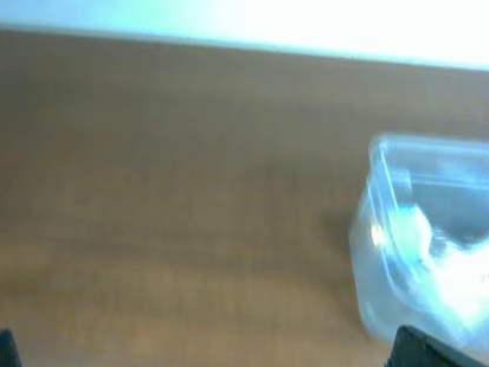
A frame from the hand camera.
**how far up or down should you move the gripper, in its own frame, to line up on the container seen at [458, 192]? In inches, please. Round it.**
2 down

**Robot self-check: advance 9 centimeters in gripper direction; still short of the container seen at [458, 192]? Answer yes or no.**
yes

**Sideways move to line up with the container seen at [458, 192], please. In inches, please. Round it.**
8 right

